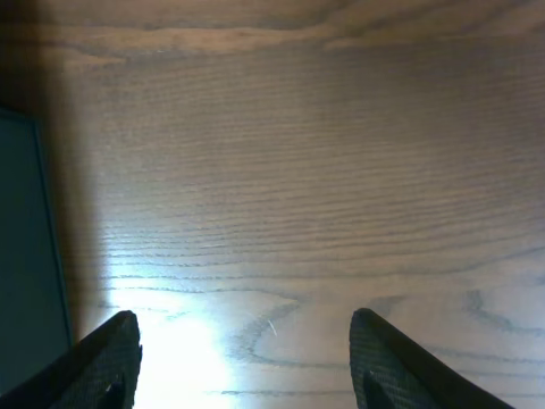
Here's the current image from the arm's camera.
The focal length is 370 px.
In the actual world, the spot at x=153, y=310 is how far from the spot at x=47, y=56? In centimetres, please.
19.4cm

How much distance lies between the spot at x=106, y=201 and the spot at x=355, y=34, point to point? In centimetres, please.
20.9cm

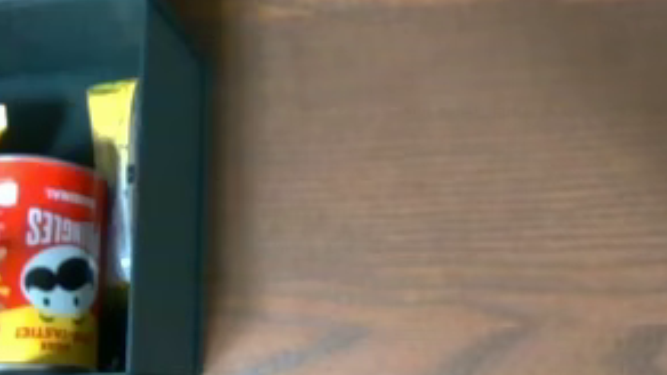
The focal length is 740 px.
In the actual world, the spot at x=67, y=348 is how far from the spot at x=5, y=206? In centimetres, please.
7.2cm

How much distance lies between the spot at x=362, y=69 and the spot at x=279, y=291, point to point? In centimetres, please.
13.0cm

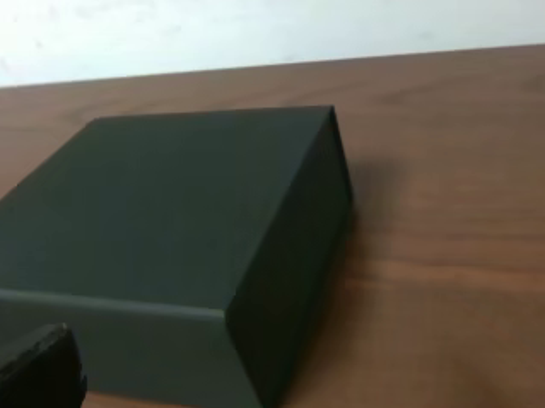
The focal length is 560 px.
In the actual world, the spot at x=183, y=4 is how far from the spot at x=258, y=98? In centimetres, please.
18.8cm

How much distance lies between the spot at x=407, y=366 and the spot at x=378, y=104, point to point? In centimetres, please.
29.8cm

